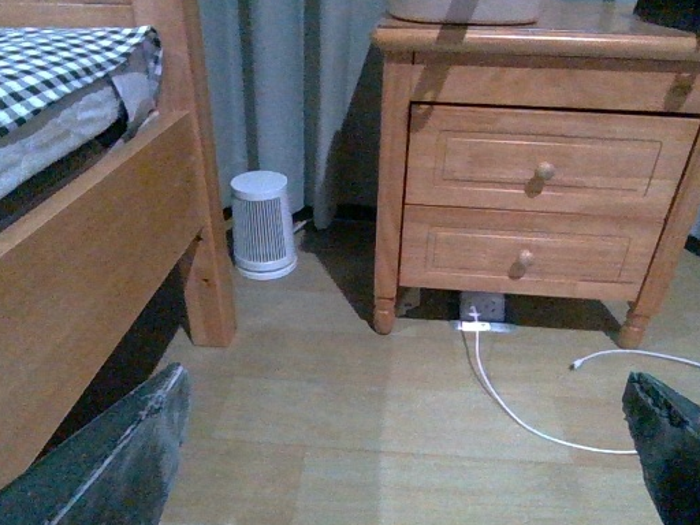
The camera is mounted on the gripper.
Input: How much is the distance from the spot at pixel (140, 136) to the spot at pixel (624, 347)?
(A) 783 mm
(B) 506 mm
Output: (A)
Input: How much farther off is the spot at pixel (445, 360) than the spot at pixel (64, 457)?
(A) 232 mm
(B) 429 mm
(C) 791 mm
Output: (C)
Input: How much distance separates the camera from the spot at pixel (494, 439)?
(A) 295 mm
(B) 465 mm
(C) 1154 mm
(D) 732 mm
Output: (D)
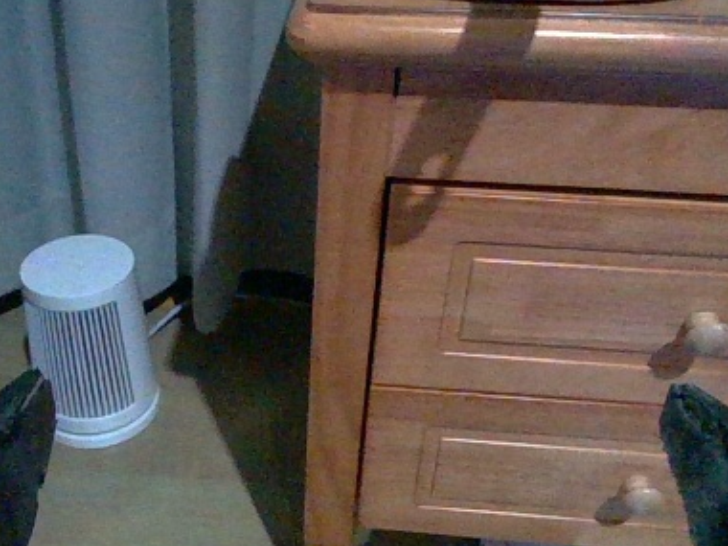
Input: How much is the distance from the spot at pixel (18, 215) to the spot at pixel (71, 387)?
(A) 391 mm
(B) 224 mm
(C) 128 mm
(D) 684 mm
Output: (B)
Input: How much farther off is the spot at pixel (182, 27) than the spot at pixel (592, 525)?
(A) 135 mm
(B) 217 mm
Output: (A)
Input: How much distance separates the camera from the spot at pixel (156, 458)?
(A) 752 mm
(B) 343 mm
(C) 71 mm
(D) 156 mm
Output: (A)
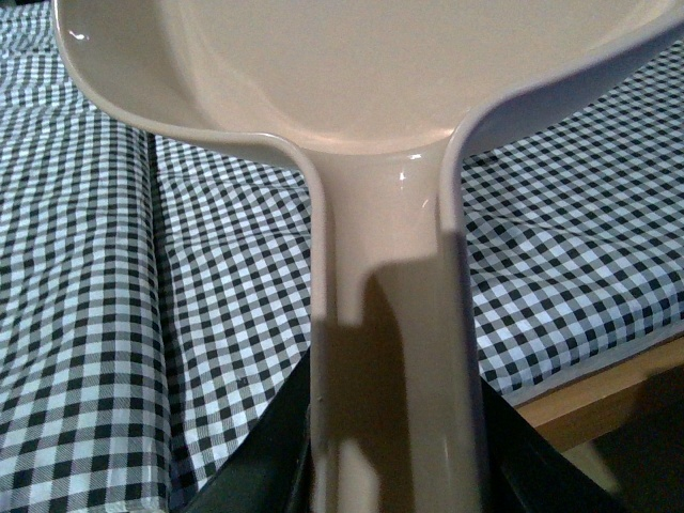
Input: How much is the distance from the spot at pixel (210, 64) to the spot at pixel (299, 87)?
(A) 66 mm
(B) 45 mm
Output: (B)
Input: How much farther off is the spot at pixel (198, 120) than the spot at pixel (538, 102)?
(A) 39 mm
(B) 18 mm
(C) 82 mm
(D) 174 mm
Output: (C)
Input: How much distance separates the camera from the spot at pixel (210, 64)?
(A) 186 mm
(B) 263 mm
Output: (A)
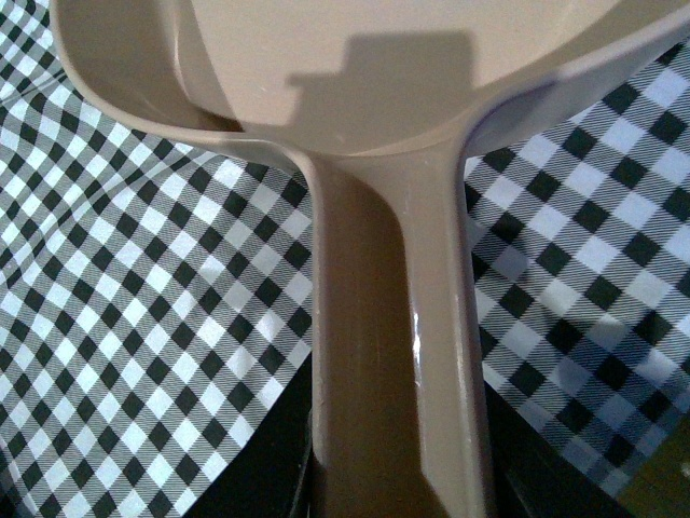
Input: How much is the distance from the spot at pixel (299, 465) to the spot at pixel (576, 72)?
(A) 80 mm
(B) 45 mm
(C) 143 mm
(D) 255 mm
Output: (A)
Input: How much distance separates the camera from the spot at pixel (299, 465)?
(A) 67 mm
(B) 112 mm
Output: (A)
